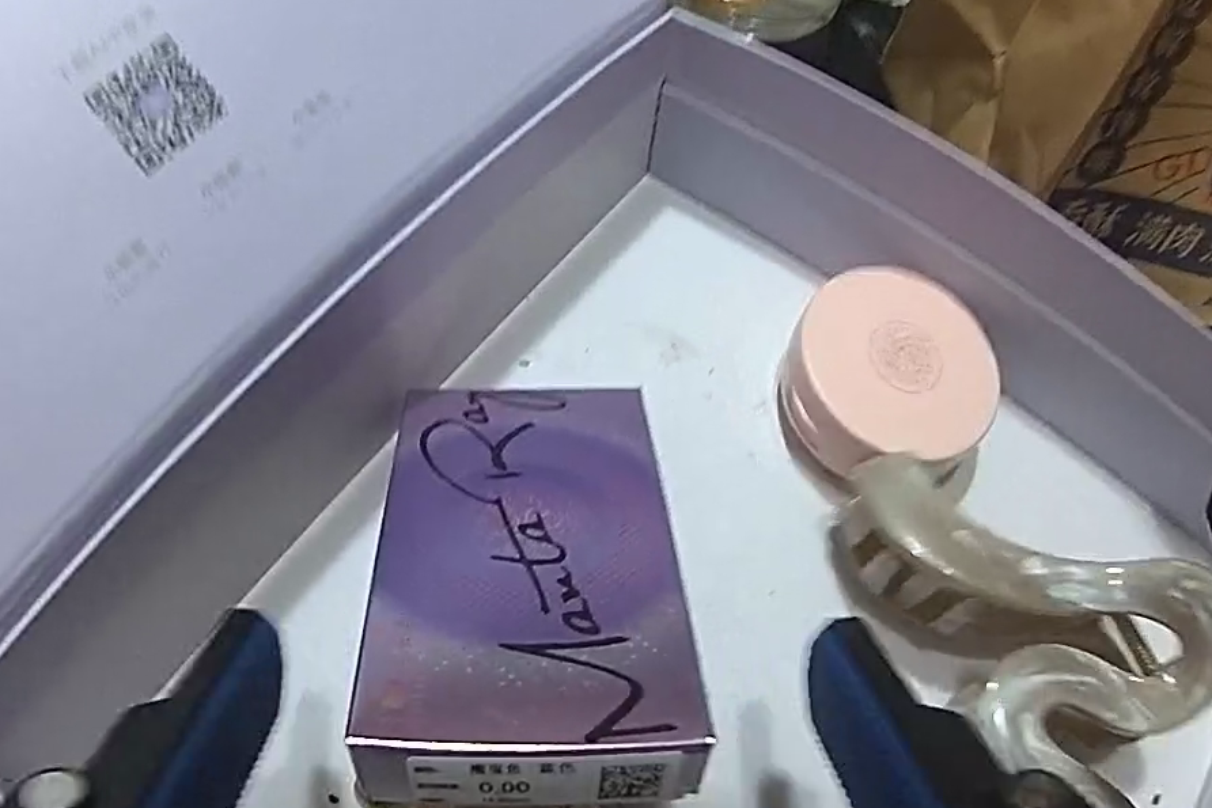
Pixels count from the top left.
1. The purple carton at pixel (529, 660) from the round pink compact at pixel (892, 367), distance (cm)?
10.6 cm
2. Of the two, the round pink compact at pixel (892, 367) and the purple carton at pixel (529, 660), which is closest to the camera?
the purple carton
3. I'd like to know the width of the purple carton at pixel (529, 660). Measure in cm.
4.9 cm
